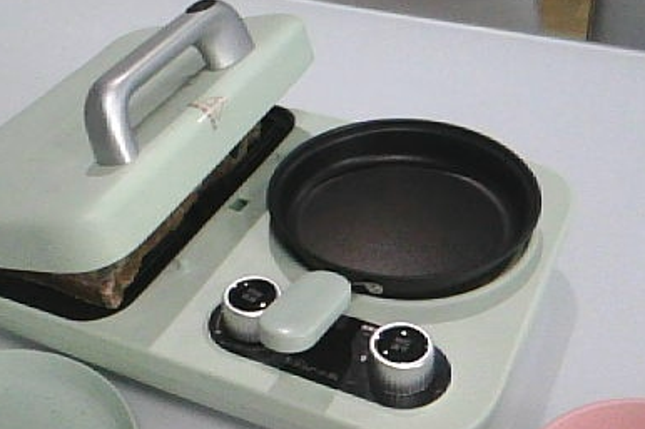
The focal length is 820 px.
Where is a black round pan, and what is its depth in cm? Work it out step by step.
Pixel: (413, 209)
Endpoints: (269, 209), (538, 209)
Size in the image = 538 - 269 = 269 px
Actual size ≈ 15.9 cm
Depth = focal length * actual size / size in the image = 820 * 15.9 / 269 = 48.5 cm
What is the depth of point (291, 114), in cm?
60.6
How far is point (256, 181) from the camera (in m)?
0.543
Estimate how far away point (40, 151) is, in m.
0.474
